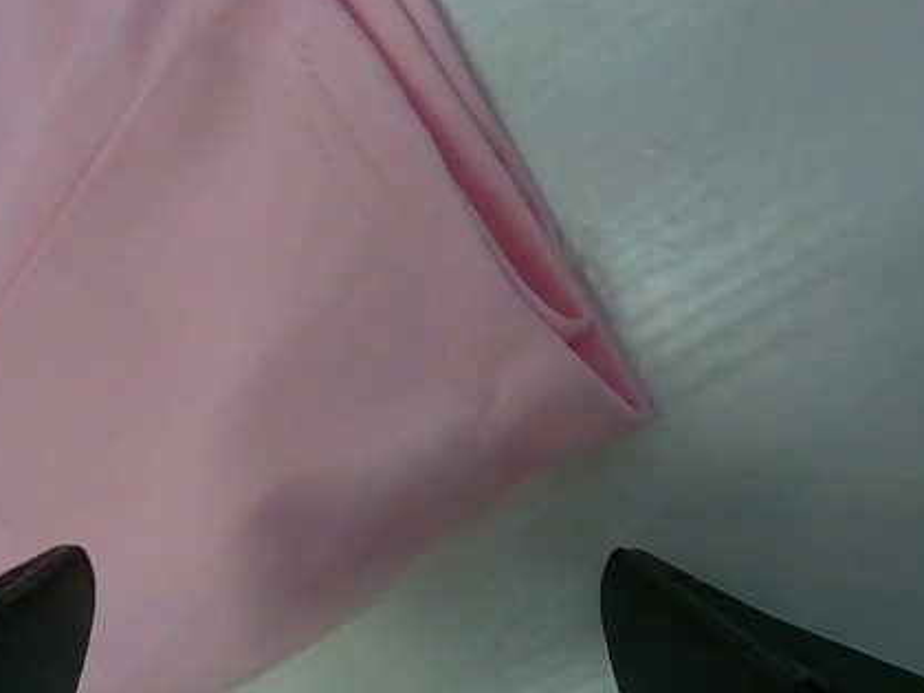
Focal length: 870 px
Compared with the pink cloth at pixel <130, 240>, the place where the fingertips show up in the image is lower.
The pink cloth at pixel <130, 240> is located 9cm from the end effector's fingertips.
